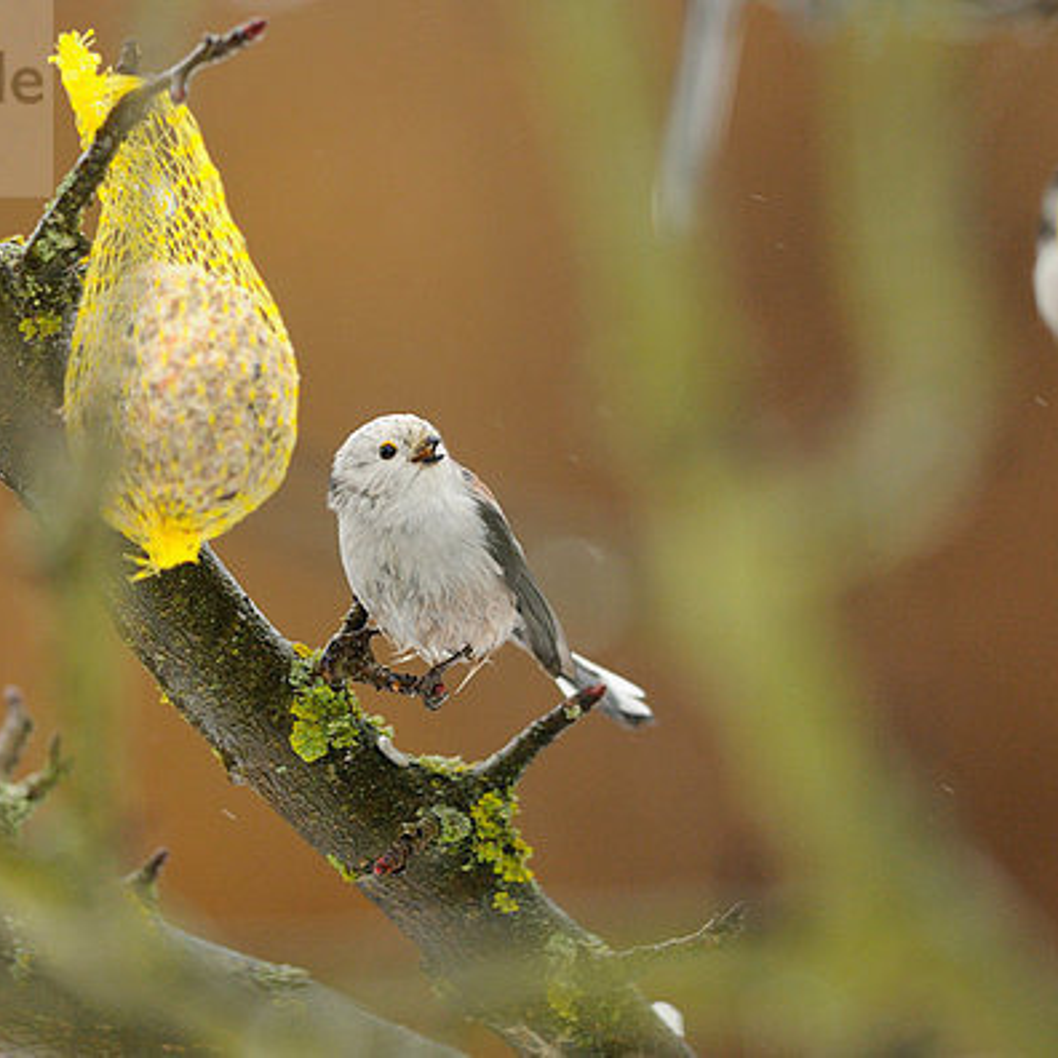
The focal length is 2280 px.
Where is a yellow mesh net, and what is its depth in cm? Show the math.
Location: (174, 332)
Edge pixels: (89, 38), (196, 551)
Size in pixels = sqrt((196 - 89)**2 + (551 - 38)**2) = 524 px
True size ~ 13.5 cm
Depth = focal length * true size / size in pixels = 2280 * 13.5 / 524 = 58.7 cm
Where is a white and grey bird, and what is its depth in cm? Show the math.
Location: (447, 559)
Edge pixels: (340, 447), (626, 725)
Size in pixels = sqrt((626 - 340)**2 + (725 - 447)**2) = 399 px
True size ~ 11.3 cm
Depth = focal length * true size / size in pixels = 2280 * 11.3 / 399 = 64.6 cm
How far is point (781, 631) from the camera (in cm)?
41.1
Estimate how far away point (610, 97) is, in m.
0.423
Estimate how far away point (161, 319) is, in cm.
58.1
